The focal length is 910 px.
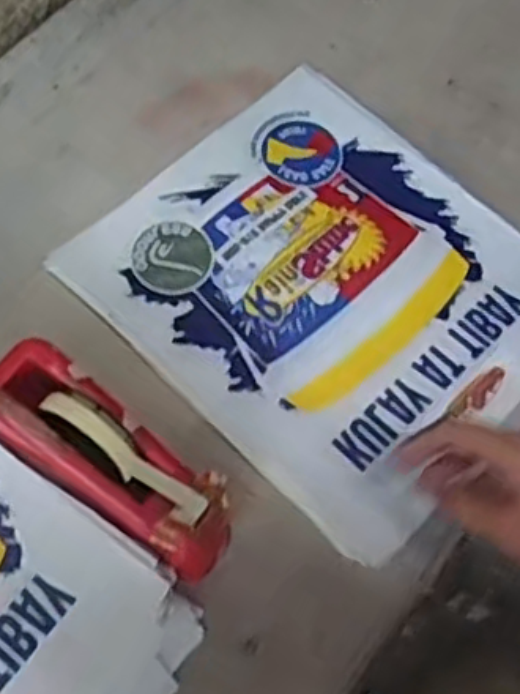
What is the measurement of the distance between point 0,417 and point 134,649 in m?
0.19

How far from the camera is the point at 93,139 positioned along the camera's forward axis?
885 millimetres

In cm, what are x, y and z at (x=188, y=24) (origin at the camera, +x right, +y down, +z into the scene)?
(-7.5, -33.9, 93.3)

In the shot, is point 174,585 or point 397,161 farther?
point 397,161

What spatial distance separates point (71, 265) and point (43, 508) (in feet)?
0.74

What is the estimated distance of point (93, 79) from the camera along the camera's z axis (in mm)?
896

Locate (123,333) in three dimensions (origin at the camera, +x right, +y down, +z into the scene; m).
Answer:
(-0.116, -0.012, 0.768)

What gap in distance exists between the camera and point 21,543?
650 mm

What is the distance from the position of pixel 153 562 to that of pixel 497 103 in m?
0.56

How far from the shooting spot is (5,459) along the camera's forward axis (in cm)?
66.9

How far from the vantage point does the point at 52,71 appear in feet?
2.94

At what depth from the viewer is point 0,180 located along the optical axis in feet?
2.82

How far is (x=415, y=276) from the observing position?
0.81 m

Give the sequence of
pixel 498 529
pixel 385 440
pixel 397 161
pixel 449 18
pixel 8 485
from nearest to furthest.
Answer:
pixel 498 529 → pixel 8 485 → pixel 385 440 → pixel 397 161 → pixel 449 18

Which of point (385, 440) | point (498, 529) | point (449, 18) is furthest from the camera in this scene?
point (449, 18)

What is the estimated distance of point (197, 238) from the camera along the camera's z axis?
0.82 m

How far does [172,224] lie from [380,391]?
24.0 centimetres

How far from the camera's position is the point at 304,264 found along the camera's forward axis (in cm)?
81.0

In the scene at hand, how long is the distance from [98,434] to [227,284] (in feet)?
0.75

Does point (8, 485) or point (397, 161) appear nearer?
point (8, 485)

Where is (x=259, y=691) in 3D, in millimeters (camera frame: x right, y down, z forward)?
(-1, 245, 666)

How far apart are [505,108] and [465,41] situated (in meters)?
0.09
